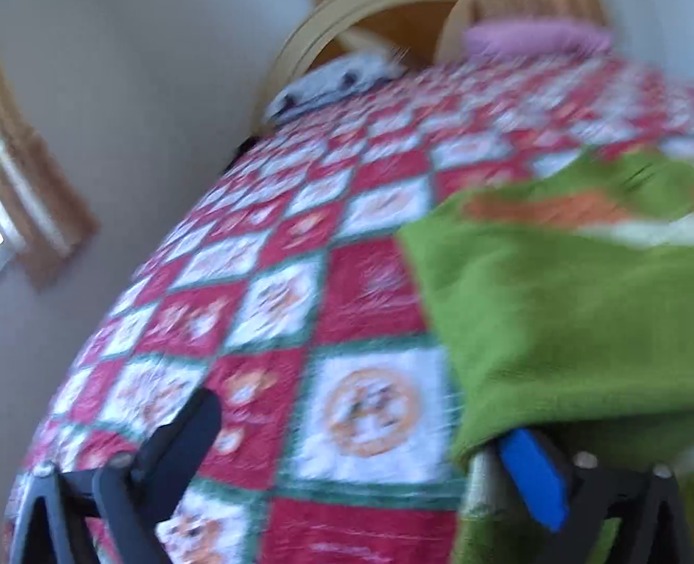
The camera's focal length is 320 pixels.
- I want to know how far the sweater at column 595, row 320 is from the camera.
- Approx. 106 mm.
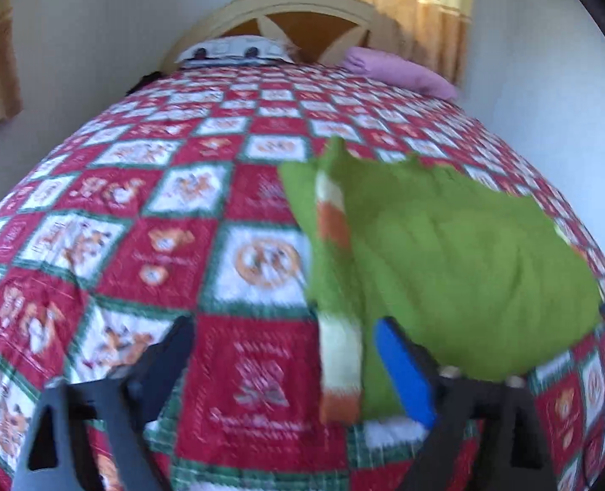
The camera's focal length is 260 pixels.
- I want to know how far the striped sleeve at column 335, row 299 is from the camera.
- Approx. 154 mm.
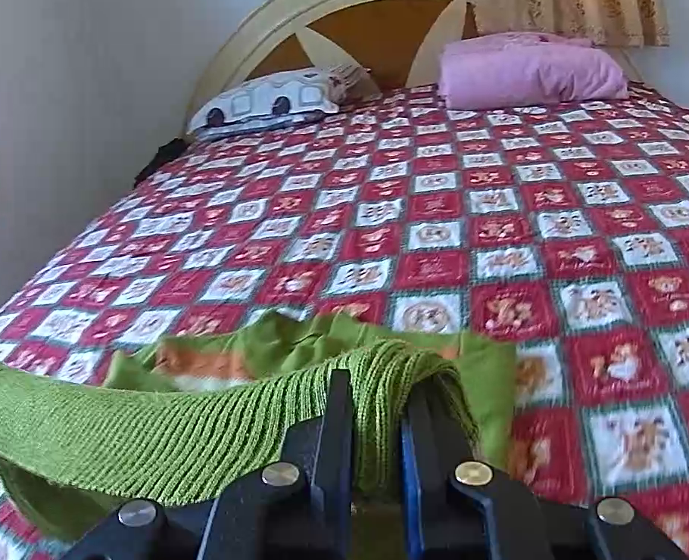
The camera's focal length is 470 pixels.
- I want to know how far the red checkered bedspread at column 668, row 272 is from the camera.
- Approx. 459 mm.
